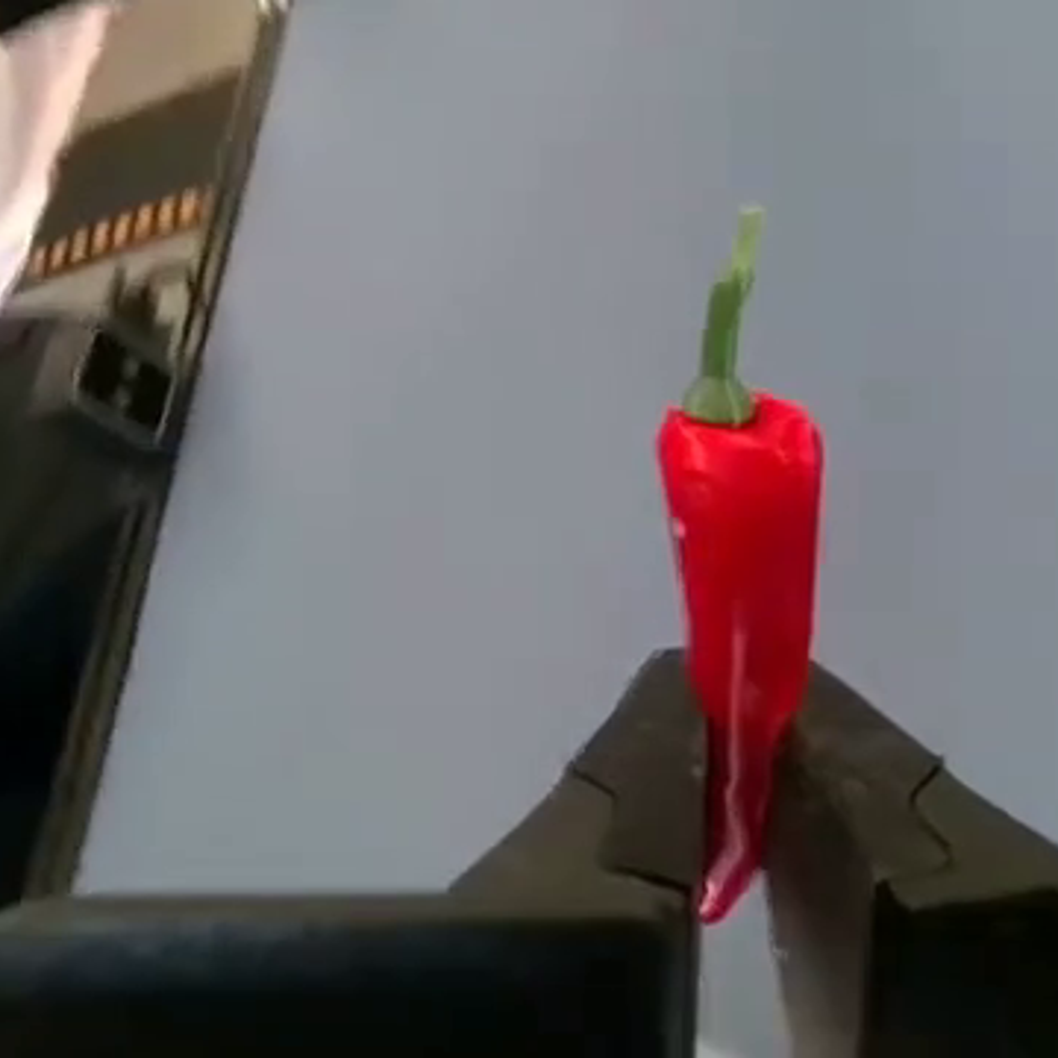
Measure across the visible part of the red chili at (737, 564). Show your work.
True size ≈ 1.4 cm
Opposite edges: (676, 570), (819, 557)
Apparent size = √((819 - 676)² + (570 - 557)²) = 144 px
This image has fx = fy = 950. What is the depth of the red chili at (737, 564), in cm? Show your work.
Depth = focal length · true size / apparent size = 950 · 1.4 / 144 = 9.2 cm
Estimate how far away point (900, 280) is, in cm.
32.9
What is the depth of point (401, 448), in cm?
38.4
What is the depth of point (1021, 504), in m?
0.28
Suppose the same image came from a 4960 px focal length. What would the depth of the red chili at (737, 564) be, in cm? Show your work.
Depth = focal length · true size / apparent size = 4960 · 1.4 / 144 = 48.2 cm
